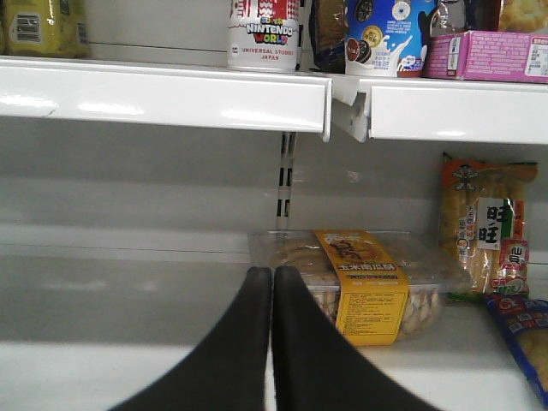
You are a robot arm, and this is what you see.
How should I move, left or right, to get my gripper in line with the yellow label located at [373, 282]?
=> Right.
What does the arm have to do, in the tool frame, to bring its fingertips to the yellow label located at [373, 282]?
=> 4.2 inches right; 6.9 inches down; 10.7 inches forward.
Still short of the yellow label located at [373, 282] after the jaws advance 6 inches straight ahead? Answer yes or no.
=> Yes.
